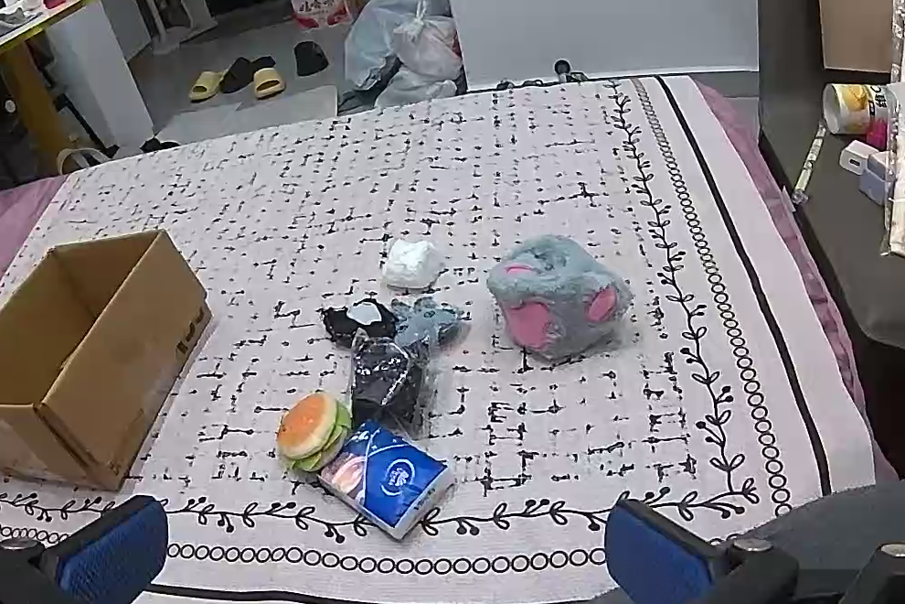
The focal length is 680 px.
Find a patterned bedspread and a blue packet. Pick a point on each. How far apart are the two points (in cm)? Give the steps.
Patterned bedspread: at (721, 414), depth ≈ 39.6 cm
Blue packet: at (381, 476), depth ≈ 41.3 cm
Difference across the image ≈ 22.0 cm
Depth difference = 41.3 - 39.6 = 1.7 cm
Total distance = √(difference across the image² + depth difference²) = √(22.0² + 1.7²) = 22.1 cm
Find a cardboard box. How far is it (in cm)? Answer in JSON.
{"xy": [61, 389], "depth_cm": 42.3}
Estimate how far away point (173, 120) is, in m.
2.31
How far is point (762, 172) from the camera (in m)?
0.58
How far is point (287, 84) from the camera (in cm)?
229.7
